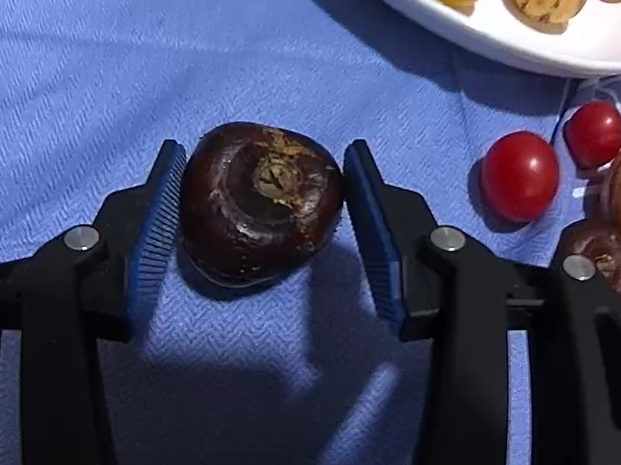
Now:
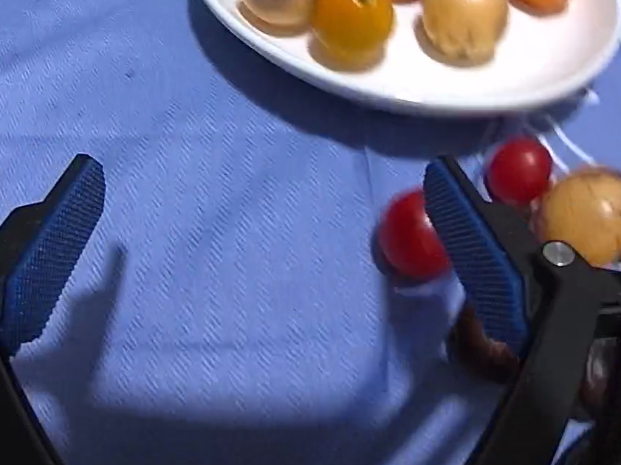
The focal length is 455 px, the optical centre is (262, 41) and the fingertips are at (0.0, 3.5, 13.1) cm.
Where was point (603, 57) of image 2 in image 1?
out of view
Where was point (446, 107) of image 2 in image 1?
[542, 59]
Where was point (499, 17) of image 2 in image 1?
out of view
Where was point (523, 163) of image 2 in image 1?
[601, 124]
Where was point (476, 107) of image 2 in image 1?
[568, 64]
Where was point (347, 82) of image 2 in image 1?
[454, 21]
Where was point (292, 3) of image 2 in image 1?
out of view
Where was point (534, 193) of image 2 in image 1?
[609, 152]
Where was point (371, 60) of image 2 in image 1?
[467, 7]
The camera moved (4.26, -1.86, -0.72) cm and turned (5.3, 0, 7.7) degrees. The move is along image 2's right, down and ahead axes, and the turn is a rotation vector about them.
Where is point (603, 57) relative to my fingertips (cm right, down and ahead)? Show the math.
Same point in image 1: out of view, so can't triangulate
Estimated depth ≈ 16.5 cm
Right of the camera ≈ 15.6 cm
Down from the camera ≈ 0.8 cm
From the fingertips = (right, down, depth) - fingertips = (15.6, 0.8, 16.5) - (0.0, 3.5, 13.1) = (15.6, -2.7, 3.4) cm
If I closed now, would that point be between the fingertips? no
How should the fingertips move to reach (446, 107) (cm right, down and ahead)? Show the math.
Same point in image 1: (542, 59)
Lens distortion: too large to triangulate
Estimated depth ≈ 15.5 cm
Right of the camera ≈ 6.7 cm
Down from the camera ≈ 2.4 cm
From the fingertips = (right, down, depth) - fingertips = (6.7, 2.4, 15.5) - (0.0, 3.5, 13.1) = (6.7, -1.1, 2.4) cm
If I closed now, would that point be between the fingertips? no
